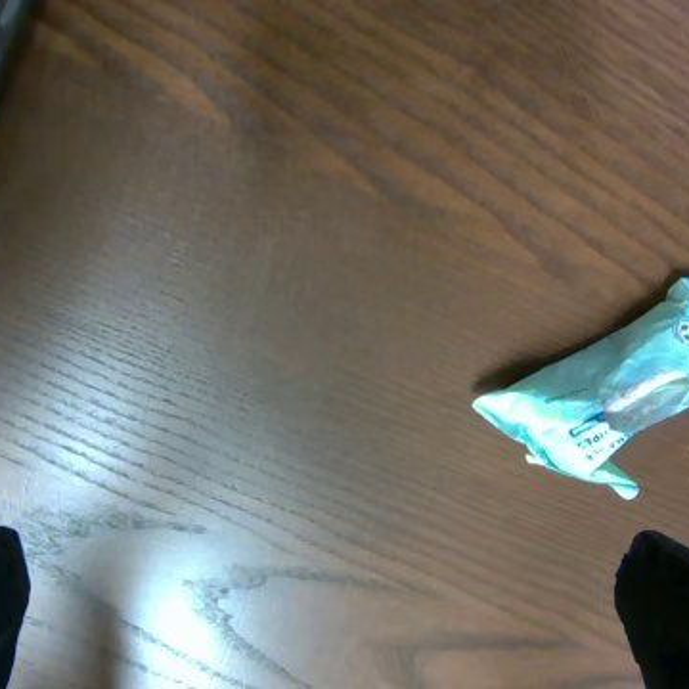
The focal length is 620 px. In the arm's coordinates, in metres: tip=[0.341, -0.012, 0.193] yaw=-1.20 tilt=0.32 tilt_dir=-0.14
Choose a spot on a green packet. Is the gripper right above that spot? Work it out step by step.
Green packet: at (665, 366)
Going straight down, the gripper lands at: (247, 341)
Offset right in the image ≈ 0.186 m
Offset up in the image ≈ -0.008 m
Image right, in the arm's axes = (cos(yaw), sin(yaw)) = (cos(-1.20), sin(-1.20)) = (0.362, -0.932)
Image up, in the arm's axes = (-sin(yaw), cos(yaw)) = (0.932, 0.362)
Move = offset right × image right + offset up × image up = 0.186 × (0.362, -0.932) + (-0.008) × (0.932, 0.362) = (0.060, -0.176) m
Target = tip + move = (0.341, -0.012) + (0.060, -0.176) = (0.401, -0.188) m
Length of the move = √(0.060² + (-0.176)²) = 0.186 m
Lined up (within 0.02 m)? 0.186 ≥ 0.02, so no
